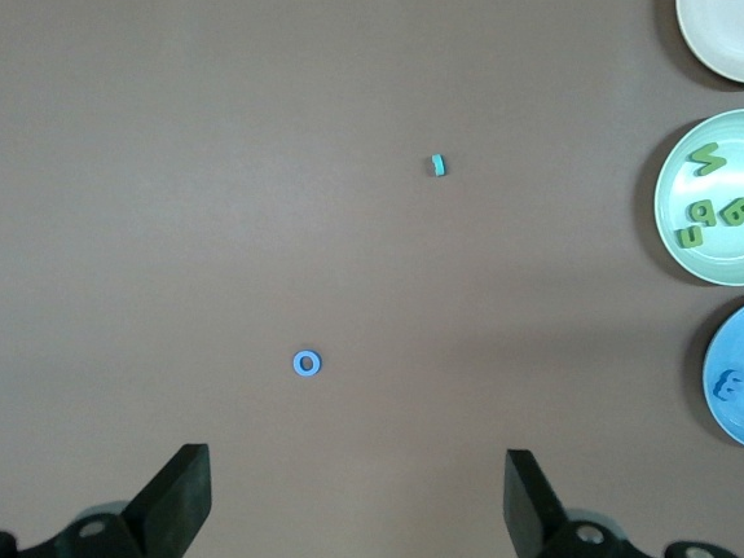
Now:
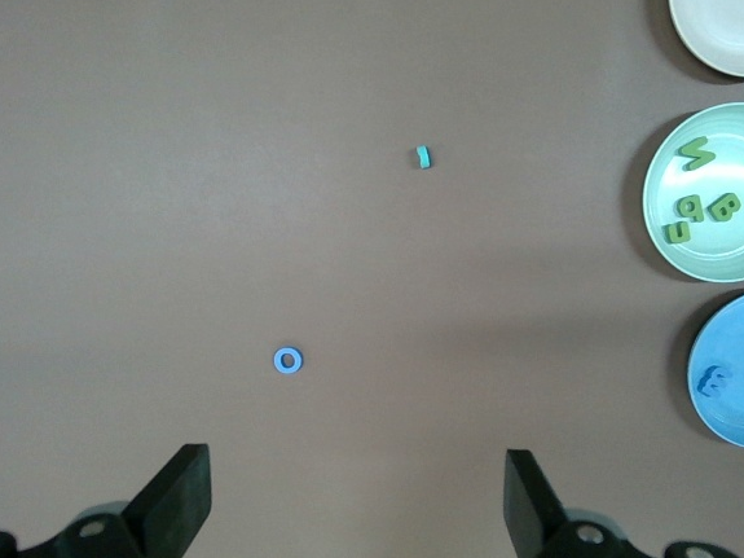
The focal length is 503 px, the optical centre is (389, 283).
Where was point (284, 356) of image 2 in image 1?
[302, 359]
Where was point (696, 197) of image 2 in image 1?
[708, 202]
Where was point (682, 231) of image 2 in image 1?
[695, 235]
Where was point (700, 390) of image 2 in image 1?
[716, 394]
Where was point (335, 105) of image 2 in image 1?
[353, 116]
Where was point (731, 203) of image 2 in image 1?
[743, 208]
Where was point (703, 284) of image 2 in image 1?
[717, 288]
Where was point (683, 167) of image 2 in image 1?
[694, 173]
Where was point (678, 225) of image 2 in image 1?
[691, 230]
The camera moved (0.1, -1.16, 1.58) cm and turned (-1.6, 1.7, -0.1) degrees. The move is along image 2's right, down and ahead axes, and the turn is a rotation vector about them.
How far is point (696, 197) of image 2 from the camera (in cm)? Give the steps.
In image 1: (708, 202)
Lens distortion: small
With the camera's turn undone = (708, 202) rotated by (1.6, -1.7, 0.1) degrees = (689, 190)
Shift in x = 689 - 696 = -7 px, too small to triangulate
Depth by eye: about 56.7 cm
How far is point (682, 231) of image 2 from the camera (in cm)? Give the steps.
In image 1: (695, 235)
Lens distortion: small
With the camera's turn undone = (695, 235) rotated by (1.6, -1.7, 0.1) degrees = (676, 222)
Shift in y = 222 - 231 = -9 px, too small to triangulate
Depth by eye: about 57.1 cm
